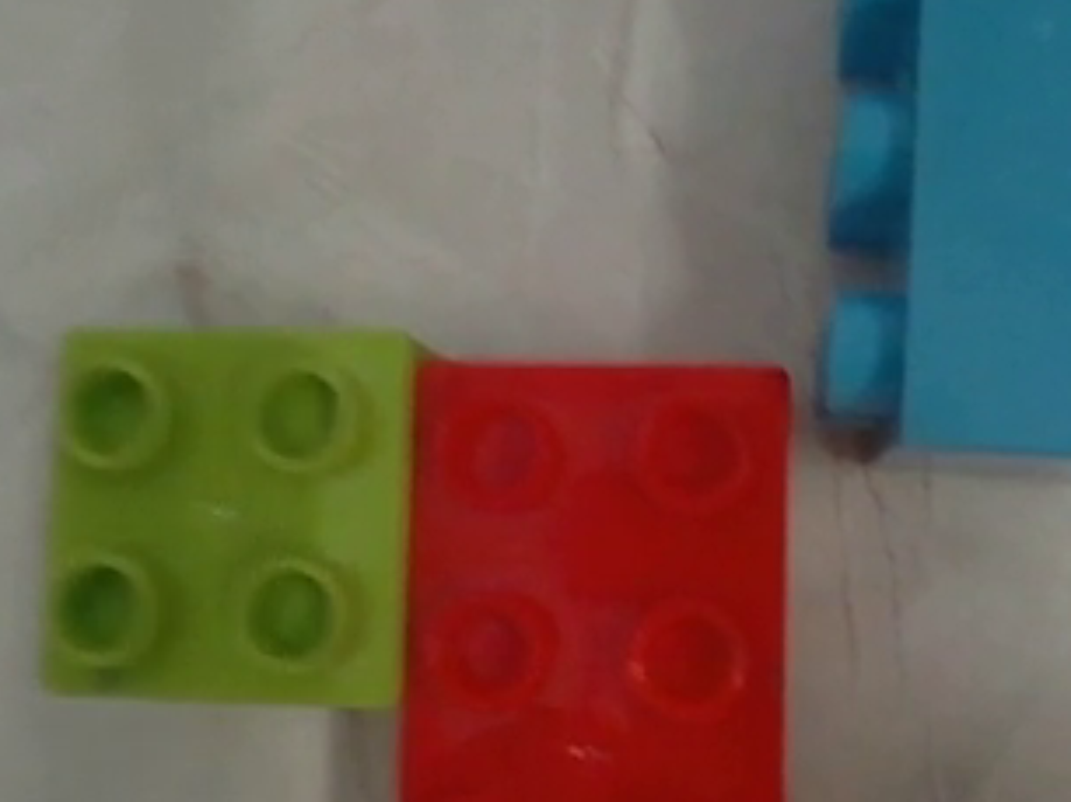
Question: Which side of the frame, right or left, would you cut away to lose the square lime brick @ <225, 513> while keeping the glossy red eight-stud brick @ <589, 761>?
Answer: left

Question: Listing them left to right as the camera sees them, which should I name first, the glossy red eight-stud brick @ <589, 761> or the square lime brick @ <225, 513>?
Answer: the square lime brick

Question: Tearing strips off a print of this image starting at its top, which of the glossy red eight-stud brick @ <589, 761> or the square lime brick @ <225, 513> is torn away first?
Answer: the square lime brick

